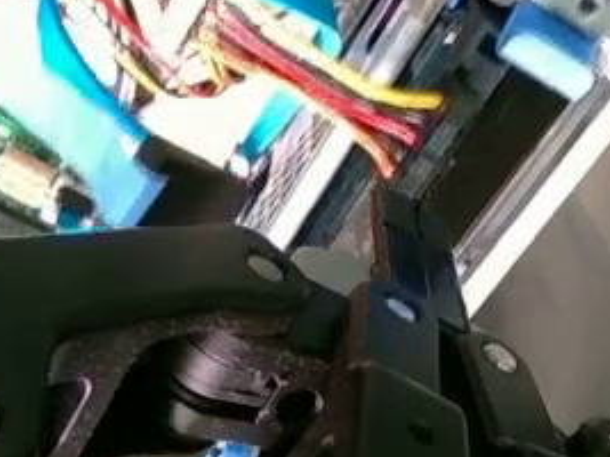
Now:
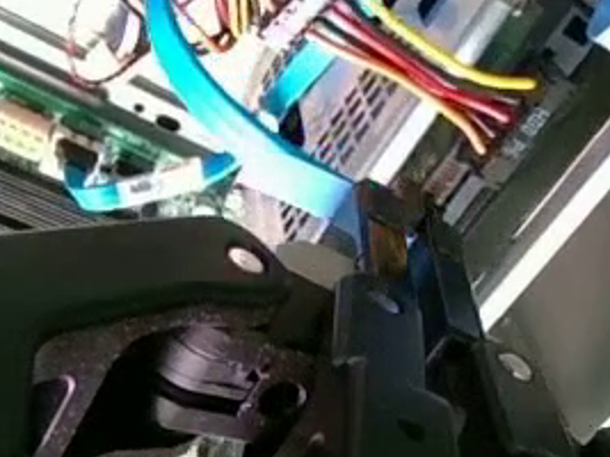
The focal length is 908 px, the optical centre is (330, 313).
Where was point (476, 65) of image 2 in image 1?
[389, 85]
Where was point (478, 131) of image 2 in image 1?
[385, 153]
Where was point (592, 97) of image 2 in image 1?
[515, 121]
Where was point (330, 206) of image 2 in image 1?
hidden
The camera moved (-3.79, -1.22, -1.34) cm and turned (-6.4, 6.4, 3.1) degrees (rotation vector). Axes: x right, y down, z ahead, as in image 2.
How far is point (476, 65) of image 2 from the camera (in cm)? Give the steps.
In image 1: (389, 85)
Lens distortion: small
With the camera's turn undone = (389, 85) rotated by (6.4, -6.4, -3.1) degrees = (272, -27)
Shift in x = 272 − 476 = -204 px
Pixels from centre = 272 − 330 = -58 px
Depth = (focal length × move right − pixels from centre × move ahead) / shift = (908 × (-3.79) − (-58) × (-1.34)) / (-204) = (-3441.32 − 77.72) / (-204) = -3519.04 / (-204) = 17.3 cm
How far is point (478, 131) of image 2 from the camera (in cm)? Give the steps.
In image 1: (385, 153)
Lens distortion: small
With the camera's turn undone = (385, 153) rotated by (6.4, -6.4, -3.1) degrees = (272, 46)
Shift in x = 272 − 478 = -206 px
Pixels from centre = 272 − 330 = -58 px
Depth = (focal length × move right − pixels from centre × move ahead) / shift = (908 × (-3.79) − (-58) × (-1.34)) / (-206) = (-3441.32 − 77.72) / (-206) = -3519.04 / (-206) = 17.1 cm
